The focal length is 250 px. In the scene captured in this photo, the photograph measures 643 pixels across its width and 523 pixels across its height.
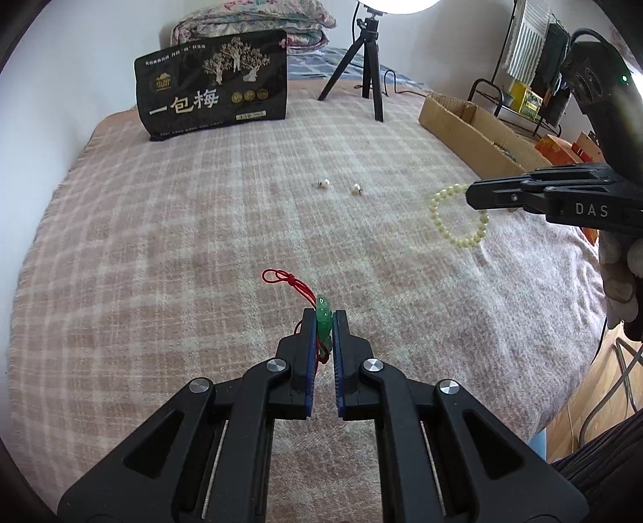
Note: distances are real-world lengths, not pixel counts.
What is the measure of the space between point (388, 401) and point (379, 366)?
0.66 inches

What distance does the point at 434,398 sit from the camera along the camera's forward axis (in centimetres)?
6.5

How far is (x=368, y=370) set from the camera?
77 millimetres

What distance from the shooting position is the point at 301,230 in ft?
0.708

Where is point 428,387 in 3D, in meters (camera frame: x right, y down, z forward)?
(0.037, 0.046, 0.071)

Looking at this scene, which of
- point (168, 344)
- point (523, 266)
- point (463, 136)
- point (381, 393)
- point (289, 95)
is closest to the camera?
point (381, 393)

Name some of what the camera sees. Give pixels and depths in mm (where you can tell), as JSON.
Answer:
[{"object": "pink-and-cream checked blanket", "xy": [200, 250], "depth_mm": 193}, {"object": "bracelet", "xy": [453, 240]}, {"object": "small green carved pendant", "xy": [323, 317], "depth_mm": 116}]

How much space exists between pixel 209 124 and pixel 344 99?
27.8 cm

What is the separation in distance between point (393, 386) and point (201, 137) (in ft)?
1.229

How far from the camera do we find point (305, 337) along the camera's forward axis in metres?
0.097

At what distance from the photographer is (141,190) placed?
230mm

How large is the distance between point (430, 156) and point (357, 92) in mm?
291

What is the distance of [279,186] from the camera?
0.814 feet

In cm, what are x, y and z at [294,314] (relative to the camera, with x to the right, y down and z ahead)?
(-2.0, 4.3, 17.2)

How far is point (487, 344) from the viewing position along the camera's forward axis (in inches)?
6.44

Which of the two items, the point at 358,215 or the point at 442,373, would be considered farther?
the point at 358,215

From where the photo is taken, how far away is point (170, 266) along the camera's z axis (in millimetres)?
181

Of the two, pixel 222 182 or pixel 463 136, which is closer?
pixel 222 182
